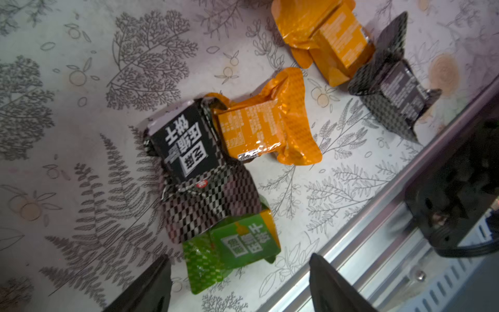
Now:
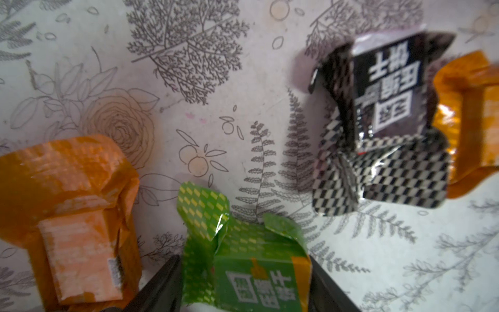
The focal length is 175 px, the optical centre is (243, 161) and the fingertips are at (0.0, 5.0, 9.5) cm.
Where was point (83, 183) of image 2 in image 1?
out of view
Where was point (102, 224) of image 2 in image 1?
out of view
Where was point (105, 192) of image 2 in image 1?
out of view
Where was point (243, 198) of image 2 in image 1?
[81, 227]
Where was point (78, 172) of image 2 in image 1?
out of view
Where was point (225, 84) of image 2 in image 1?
[42, 139]
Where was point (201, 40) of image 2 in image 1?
[11, 109]
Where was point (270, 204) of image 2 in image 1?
[108, 225]
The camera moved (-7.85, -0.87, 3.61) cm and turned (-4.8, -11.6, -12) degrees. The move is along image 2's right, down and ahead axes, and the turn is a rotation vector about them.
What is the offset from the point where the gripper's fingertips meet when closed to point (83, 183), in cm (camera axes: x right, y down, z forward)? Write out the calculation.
Match in image 1: out of view, so can't triangulate
Depth ≈ 7.8 cm
Right of the camera = (x - centre x) × depth / focal length = (83 - 243) × 7.8 / 175 = -7.1 cm
Down from the camera = (y - centre y) × depth / focal length = (183 - 161) × 7.8 / 175 = 1.0 cm
From the fingertips = (right, down, depth) - fingertips = (-7.1, 1.0, 7.8) - (0.0, 5.0, 9.5) = (-7.1, -4.0, -1.7) cm
Between the fingers? no
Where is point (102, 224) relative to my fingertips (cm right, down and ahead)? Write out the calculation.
Match in image 1: out of view, so can't triangulate
Depth ≈ 7.8 cm
Right of the camera ≈ -6.3 cm
Down from the camera ≈ 2.6 cm
From the fingertips = (right, down, depth) - fingertips = (-6.3, 2.6, 7.8) - (0.0, 5.0, 9.5) = (-6.3, -2.4, -1.7) cm
Between the fingers? no
